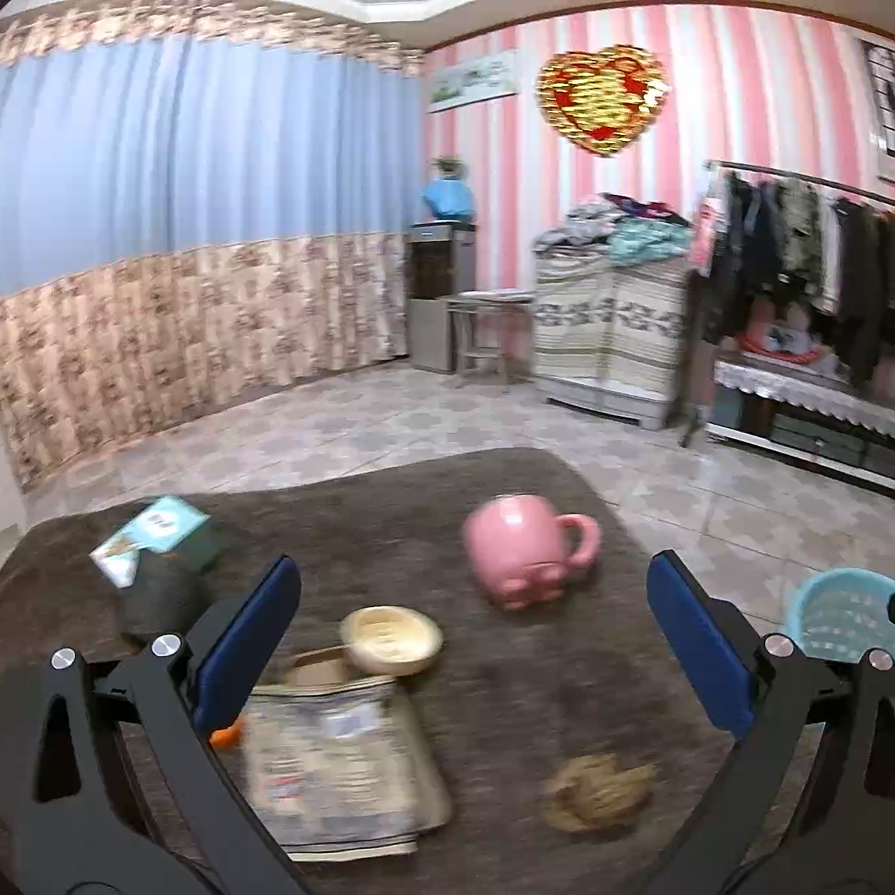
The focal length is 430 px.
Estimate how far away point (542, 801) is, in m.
0.17
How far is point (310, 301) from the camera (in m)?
2.43
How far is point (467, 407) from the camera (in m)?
2.23
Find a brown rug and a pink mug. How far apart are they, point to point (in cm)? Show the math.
Brown rug: at (575, 675), depth ≈ 25.0 cm
Pink mug: at (514, 539), depth ≈ 30.6 cm
Difference across the image ≈ 9.5 cm
Depth difference = 30.6 - 25.0 = 5.6 cm
Distance = √(difference across the image² + depth difference²) = √(9.5² + 5.6²) = 11.0 cm
